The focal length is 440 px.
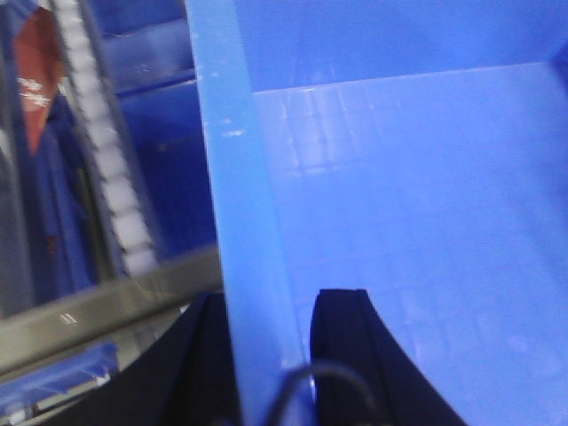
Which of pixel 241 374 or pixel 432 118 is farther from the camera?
pixel 432 118

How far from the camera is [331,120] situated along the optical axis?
0.31m

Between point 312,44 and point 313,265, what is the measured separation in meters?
0.15

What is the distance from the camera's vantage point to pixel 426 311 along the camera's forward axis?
260 millimetres

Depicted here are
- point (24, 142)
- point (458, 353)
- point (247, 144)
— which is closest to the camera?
point (247, 144)

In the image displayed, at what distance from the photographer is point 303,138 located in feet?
1.03

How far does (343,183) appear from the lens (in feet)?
0.96

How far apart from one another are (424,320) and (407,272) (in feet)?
0.09

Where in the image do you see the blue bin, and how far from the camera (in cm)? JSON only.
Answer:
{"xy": [399, 177], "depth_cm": 29.1}

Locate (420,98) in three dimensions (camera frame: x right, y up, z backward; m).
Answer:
(0.106, 0.069, -0.319)

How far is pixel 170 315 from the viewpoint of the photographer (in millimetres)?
377

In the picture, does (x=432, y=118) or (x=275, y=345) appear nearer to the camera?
(x=275, y=345)

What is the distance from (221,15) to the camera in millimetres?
166

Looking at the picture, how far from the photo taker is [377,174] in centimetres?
29.2

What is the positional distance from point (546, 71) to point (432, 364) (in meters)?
0.27

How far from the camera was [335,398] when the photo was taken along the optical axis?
75 mm

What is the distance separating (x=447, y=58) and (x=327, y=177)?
13.0 centimetres

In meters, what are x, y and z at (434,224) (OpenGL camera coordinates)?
(0.103, -0.019, -0.282)
